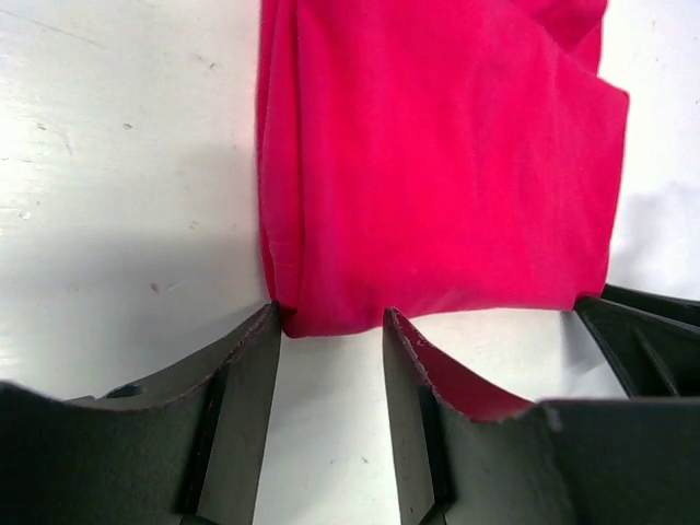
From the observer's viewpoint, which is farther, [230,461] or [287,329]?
[287,329]

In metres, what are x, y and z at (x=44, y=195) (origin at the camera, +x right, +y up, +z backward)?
(-0.085, 0.020, -0.118)

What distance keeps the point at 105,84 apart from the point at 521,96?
183 millimetres

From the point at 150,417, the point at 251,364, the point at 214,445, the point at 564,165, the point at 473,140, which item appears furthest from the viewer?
the point at 564,165

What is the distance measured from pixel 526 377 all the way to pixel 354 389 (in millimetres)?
150

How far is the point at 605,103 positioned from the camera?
26.4 cm

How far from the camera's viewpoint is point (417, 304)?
0.182 meters

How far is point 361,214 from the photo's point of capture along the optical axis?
6.25 inches

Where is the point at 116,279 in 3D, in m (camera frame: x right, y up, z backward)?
(-0.071, -0.004, -0.131)

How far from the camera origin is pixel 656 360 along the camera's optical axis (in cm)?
26.3

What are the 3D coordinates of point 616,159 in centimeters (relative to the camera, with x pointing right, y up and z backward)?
(17.7, 7.0, -28.0)

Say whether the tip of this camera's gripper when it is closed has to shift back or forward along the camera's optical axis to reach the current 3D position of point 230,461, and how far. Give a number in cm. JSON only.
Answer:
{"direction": "back", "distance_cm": 6.1}

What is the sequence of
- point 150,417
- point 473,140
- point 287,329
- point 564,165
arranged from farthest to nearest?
point 564,165 → point 473,140 → point 287,329 → point 150,417

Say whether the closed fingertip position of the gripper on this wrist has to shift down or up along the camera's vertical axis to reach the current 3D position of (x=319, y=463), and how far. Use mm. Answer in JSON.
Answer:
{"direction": "down", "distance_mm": 68}

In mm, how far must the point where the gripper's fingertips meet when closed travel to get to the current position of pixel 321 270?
16

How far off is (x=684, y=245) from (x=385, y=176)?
1.576 ft

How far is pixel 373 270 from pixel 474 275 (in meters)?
0.058

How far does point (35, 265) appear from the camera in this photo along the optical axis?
11.8cm

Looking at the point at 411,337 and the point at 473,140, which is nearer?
the point at 411,337

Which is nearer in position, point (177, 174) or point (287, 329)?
point (177, 174)

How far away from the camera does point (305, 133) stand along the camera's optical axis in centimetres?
14.8

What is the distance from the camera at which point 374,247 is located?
16.3 centimetres

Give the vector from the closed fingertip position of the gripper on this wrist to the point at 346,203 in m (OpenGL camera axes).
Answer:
(0.005, 0.040, -0.006)

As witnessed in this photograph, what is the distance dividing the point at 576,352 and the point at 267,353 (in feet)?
0.953

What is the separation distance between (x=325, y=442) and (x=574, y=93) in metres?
0.235

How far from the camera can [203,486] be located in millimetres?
73

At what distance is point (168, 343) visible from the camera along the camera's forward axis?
0.142 m
